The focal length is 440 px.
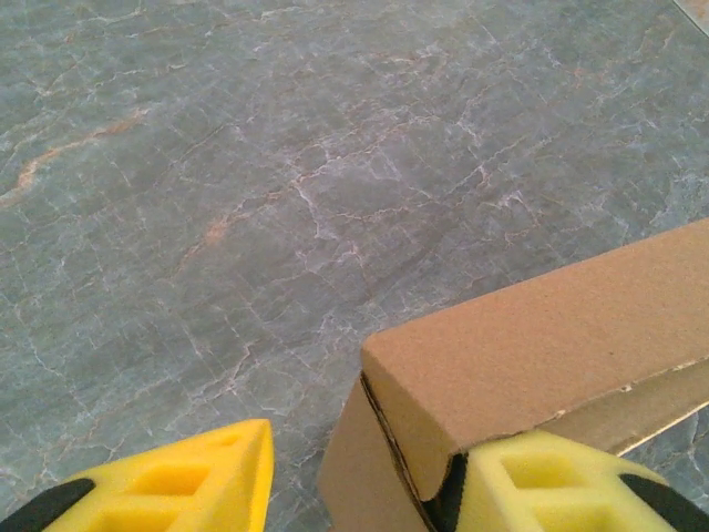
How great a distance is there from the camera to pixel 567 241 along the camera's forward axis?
0.31 metres

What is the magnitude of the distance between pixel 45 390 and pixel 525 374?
220mm

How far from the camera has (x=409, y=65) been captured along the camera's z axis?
0.36m

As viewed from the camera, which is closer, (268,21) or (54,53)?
(54,53)

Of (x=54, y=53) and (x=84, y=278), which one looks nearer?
(x=84, y=278)

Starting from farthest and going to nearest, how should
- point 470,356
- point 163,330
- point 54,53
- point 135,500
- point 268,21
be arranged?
point 268,21
point 54,53
point 163,330
point 470,356
point 135,500

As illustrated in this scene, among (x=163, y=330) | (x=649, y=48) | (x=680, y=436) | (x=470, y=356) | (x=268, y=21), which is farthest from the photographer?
(x=649, y=48)

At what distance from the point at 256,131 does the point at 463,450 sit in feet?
0.89

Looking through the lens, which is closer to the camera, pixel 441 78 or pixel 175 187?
pixel 175 187

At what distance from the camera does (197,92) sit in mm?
305

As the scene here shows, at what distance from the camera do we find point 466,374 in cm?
8.7

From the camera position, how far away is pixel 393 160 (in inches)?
12.25

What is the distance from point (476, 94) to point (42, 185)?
0.32 meters

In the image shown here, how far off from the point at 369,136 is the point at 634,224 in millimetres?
212

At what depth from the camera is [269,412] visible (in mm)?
221

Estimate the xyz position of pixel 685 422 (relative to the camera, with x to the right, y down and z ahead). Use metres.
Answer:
(0.204, 0.095, 0.263)

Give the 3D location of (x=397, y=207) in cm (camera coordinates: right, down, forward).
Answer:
(3.2, -4.0, 29.3)

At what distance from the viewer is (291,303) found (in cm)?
24.9

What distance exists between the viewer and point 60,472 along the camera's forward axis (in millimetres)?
193

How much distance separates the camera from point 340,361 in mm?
240

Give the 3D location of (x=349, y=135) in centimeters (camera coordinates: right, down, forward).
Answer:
(0.0, -9.4, 31.4)

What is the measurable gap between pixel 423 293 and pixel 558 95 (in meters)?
0.24

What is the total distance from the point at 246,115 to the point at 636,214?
30.2cm
